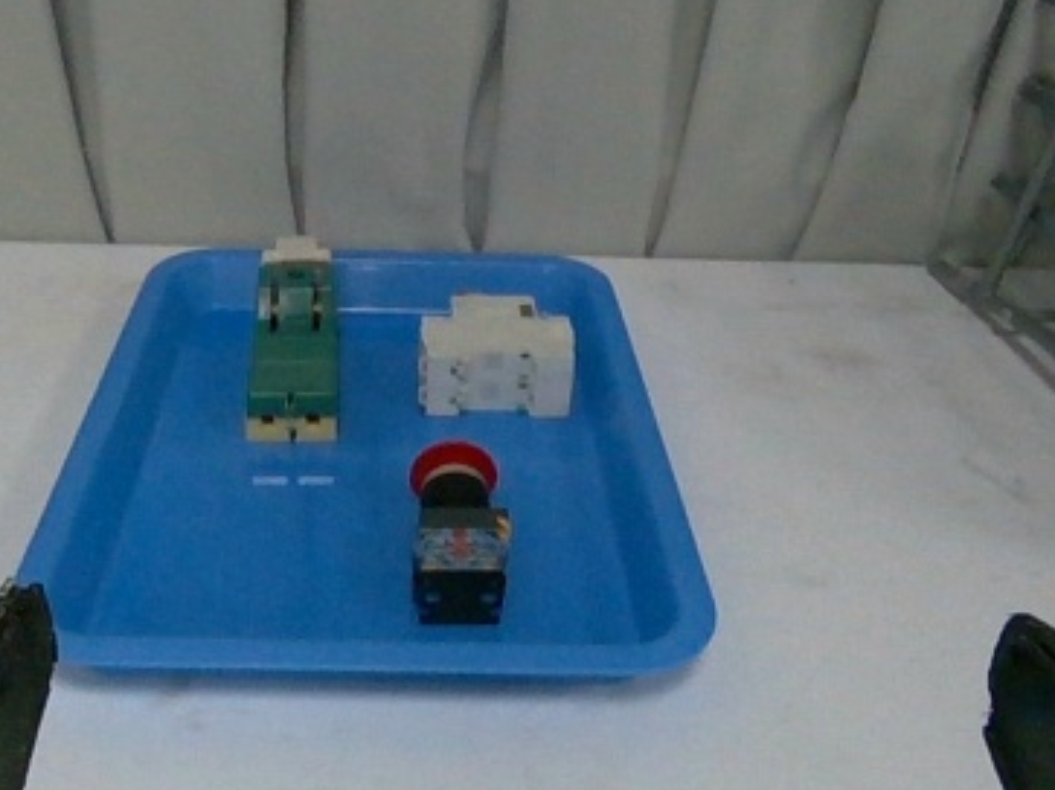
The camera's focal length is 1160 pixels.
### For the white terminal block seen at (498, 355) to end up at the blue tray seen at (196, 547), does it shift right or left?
left

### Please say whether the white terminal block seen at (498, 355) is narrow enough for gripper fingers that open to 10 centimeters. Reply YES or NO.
YES

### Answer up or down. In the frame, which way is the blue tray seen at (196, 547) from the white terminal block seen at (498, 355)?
down

